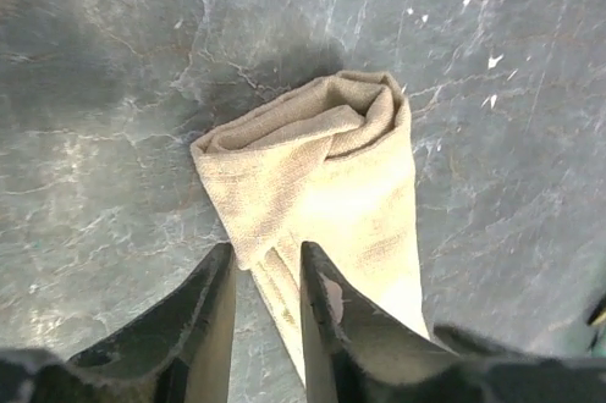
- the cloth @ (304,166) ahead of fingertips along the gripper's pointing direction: 4.6 centimeters.
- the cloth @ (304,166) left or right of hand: Right.
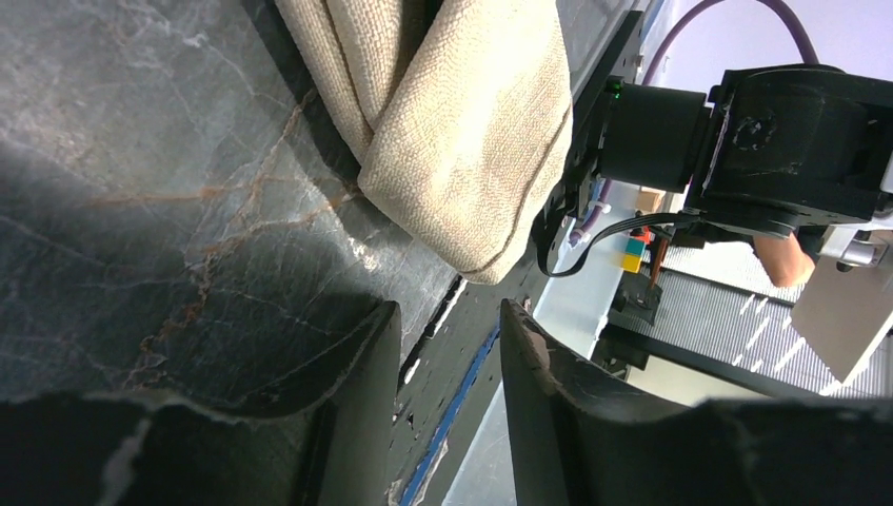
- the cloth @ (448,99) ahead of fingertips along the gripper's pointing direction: 1.2 centimeters.
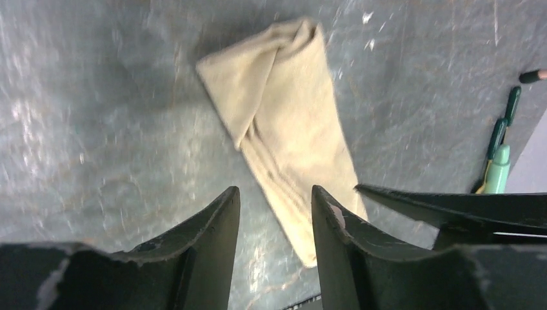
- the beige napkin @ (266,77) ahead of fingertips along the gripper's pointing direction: 7.2 centimeters.
